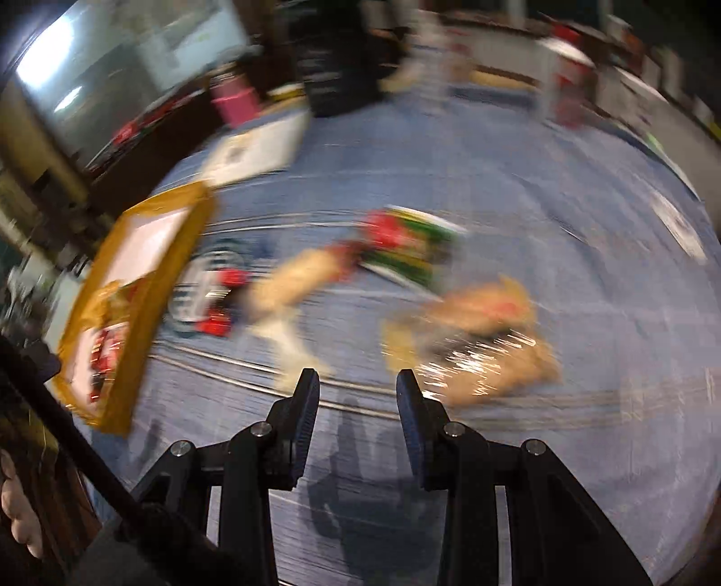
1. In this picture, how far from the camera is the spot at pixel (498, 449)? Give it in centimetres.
6.9 cm.
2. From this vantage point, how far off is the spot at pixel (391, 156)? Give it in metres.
0.292 m.
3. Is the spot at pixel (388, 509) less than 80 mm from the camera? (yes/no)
No.
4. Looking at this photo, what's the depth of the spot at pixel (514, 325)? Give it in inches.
6.0 in.
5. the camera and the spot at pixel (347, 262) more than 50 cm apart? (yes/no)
No.
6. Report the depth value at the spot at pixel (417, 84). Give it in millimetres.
303 mm.
